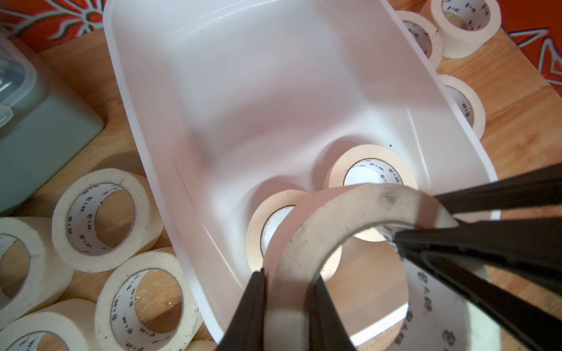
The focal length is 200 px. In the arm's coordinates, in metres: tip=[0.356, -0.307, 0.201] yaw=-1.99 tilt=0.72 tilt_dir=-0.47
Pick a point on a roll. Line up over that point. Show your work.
Roll: at (79, 246)
Where the gripper would land: (283, 281)
Gap right in the picture ≈ -0.238 m
Gap up in the picture ≈ 0.001 m
Picture right, in the arm's axes = (cos(yaw), sin(yaw)) = (cos(-1.99), sin(-1.99)) = (-0.407, -0.913)
Picture up, in the arm's axes = (-sin(yaw), cos(yaw)) = (0.913, -0.407)
Move = gap right * picture right + gap up * picture up = -0.238 * (-0.407, -0.913) + 0.001 * (0.913, -0.407) = (0.098, 0.217) m
Target = tip + move = (0.356, -0.307) + (0.098, 0.217) = (0.454, -0.090) m
Length of the move = sqrt(0.098^2 + 0.217^2) = 0.238 m
Lined up already (within 0.02 m)? 0.238 >= 0.02, so no
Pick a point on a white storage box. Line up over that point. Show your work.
White storage box: at (258, 85)
Where the gripper would land: (283, 281)
Gap right in the picture ≈ -0.032 m
Gap up in the picture ≈ 0.224 m
Picture right, in the arm's axes = (cos(yaw), sin(yaw)) = (cos(-1.99), sin(-1.99)) = (-0.407, -0.913)
Picture up, in the arm's axes = (-sin(yaw), cos(yaw)) = (0.913, -0.407)
Move = gap right * picture right + gap up * picture up = -0.032 * (-0.407, -0.913) + 0.224 * (0.913, -0.407) = (0.218, -0.062) m
Target = tip + move = (0.356, -0.307) + (0.218, -0.062) = (0.574, -0.369) m
Length of the move = sqrt(0.218^2 + (-0.062)^2) = 0.227 m
Lined up already (within 0.02 m)? 0.227 >= 0.02, so no
